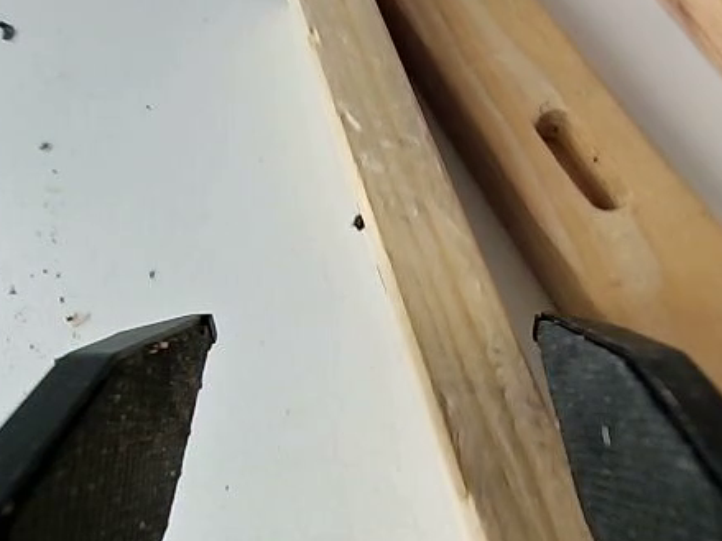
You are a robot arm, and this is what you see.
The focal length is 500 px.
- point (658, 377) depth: 64 mm
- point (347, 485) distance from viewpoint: 114 mm
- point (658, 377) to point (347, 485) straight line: 74 mm
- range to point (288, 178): 149 mm
